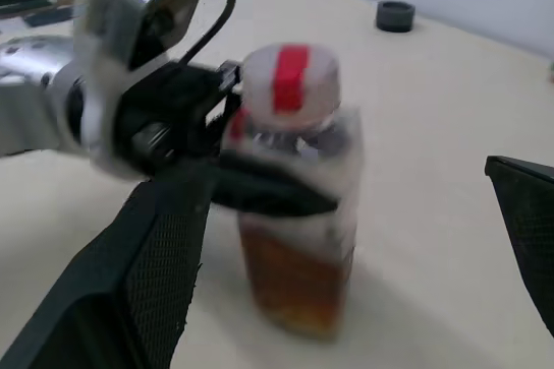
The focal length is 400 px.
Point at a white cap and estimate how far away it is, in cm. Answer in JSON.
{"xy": [291, 79], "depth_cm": 15.3}
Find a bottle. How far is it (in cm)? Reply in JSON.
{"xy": [291, 123], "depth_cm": 16.2}
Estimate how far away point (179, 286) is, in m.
0.076
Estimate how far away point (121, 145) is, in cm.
19.6
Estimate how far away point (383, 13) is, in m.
0.682
